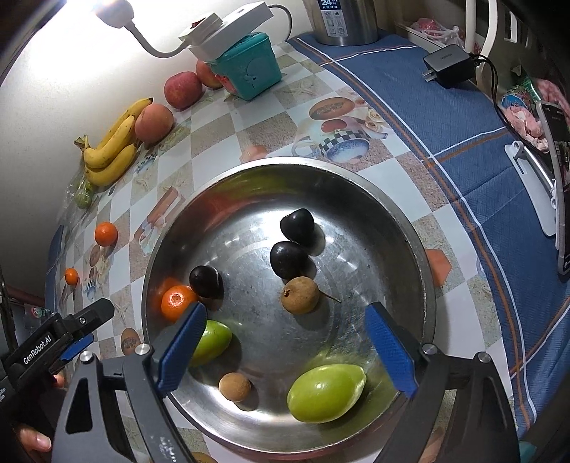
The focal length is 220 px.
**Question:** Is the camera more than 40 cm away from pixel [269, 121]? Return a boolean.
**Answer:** false

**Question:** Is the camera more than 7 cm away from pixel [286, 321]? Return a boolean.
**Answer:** true

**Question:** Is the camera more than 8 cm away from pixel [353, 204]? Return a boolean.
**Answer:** true

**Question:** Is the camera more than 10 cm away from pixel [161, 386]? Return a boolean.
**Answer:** false

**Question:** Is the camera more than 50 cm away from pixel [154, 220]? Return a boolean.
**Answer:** false

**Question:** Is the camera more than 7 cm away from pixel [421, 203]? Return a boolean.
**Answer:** true

